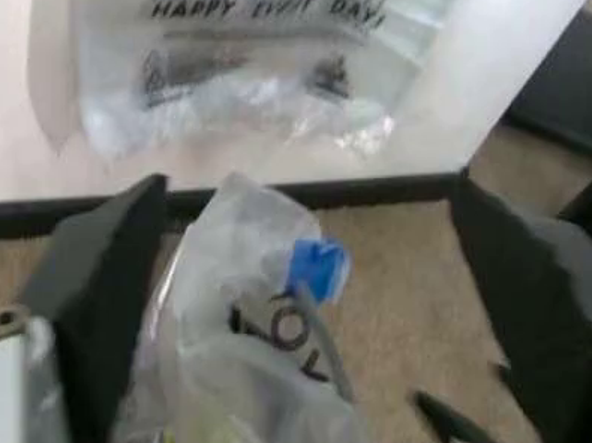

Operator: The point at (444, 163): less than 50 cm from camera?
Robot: No.
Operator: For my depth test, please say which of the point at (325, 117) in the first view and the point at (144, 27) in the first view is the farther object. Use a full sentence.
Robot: Measured from the camera, the farther of the point at (325, 117) in the first view and the point at (144, 27) in the first view is the point at (325, 117) in the first view.
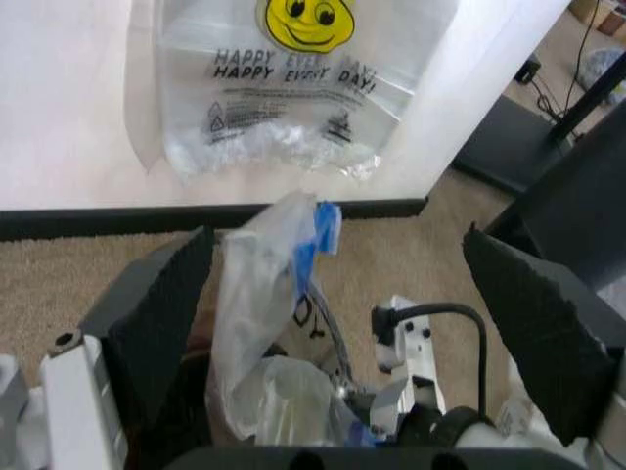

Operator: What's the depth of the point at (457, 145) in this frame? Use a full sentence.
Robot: In this image, the depth of the point at (457, 145) is roughly 72.8 cm.
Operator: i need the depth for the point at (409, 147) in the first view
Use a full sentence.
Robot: The camera sees the point at (409, 147) in the first view at a depth of 75.7 cm.
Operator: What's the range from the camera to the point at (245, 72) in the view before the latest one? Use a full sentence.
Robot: The point at (245, 72) in the view before the latest one appears at a camera distance of 47.2 cm.
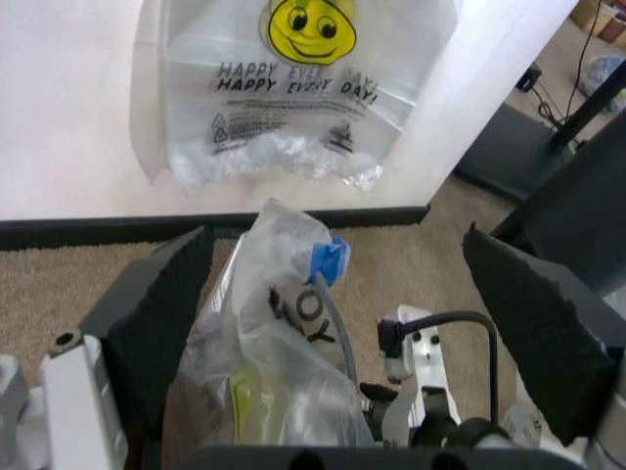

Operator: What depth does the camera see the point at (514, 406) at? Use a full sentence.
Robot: Judging by eye, the point at (514, 406) is 67.7 cm from the camera.
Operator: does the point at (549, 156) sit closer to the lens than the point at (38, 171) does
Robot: No.
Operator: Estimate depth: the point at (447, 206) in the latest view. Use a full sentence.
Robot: The estimated depth of the point at (447, 206) in the latest view from the camera is 97.4 cm.
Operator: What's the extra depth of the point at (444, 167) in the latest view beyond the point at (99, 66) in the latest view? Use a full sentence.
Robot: The distance from the camera to the point at (444, 167) in the latest view exceeds that to the point at (99, 66) in the latest view by 39.2 cm.
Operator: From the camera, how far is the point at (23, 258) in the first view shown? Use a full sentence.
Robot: The point at (23, 258) in the first view shown has a depth from the camera of 55.6 cm.
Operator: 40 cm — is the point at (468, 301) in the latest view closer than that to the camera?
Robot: No.
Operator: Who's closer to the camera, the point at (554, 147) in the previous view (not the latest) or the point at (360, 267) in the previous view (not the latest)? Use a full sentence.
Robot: Of the point at (554, 147) in the previous view (not the latest) and the point at (360, 267) in the previous view (not the latest), the one in front from the camera's view is the point at (360, 267) in the previous view (not the latest).
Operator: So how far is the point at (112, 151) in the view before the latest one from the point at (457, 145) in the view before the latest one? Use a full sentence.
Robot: Going straight from the point at (112, 151) in the view before the latest one to the point at (457, 145) in the view before the latest one covers 68.1 cm.
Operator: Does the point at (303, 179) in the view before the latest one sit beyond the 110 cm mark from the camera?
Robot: No.
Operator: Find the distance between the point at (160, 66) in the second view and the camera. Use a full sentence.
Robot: The picture puts the point at (160, 66) in the second view at a depth of 31.7 cm.
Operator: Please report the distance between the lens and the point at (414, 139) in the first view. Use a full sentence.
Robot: The estimated depth of the point at (414, 139) in the first view from the camera is 74.7 cm.
